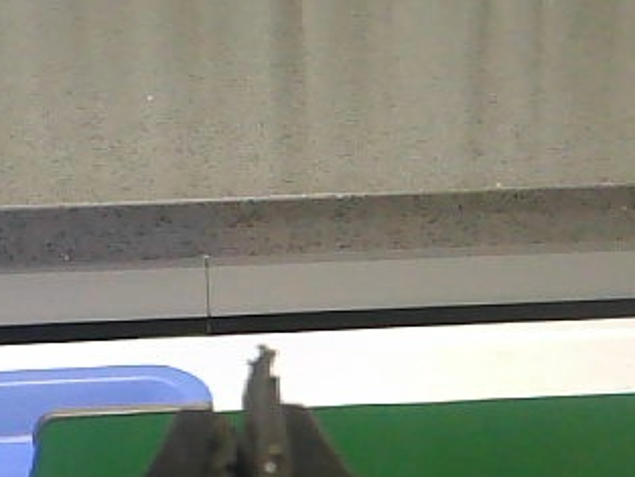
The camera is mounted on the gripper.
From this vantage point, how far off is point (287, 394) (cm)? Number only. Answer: 57.2
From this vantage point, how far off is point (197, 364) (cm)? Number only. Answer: 59.6
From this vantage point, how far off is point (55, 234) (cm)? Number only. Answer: 58.8
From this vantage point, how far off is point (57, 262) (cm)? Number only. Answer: 59.8
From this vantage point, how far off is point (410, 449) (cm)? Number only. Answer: 42.9
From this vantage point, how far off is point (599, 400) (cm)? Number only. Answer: 45.9
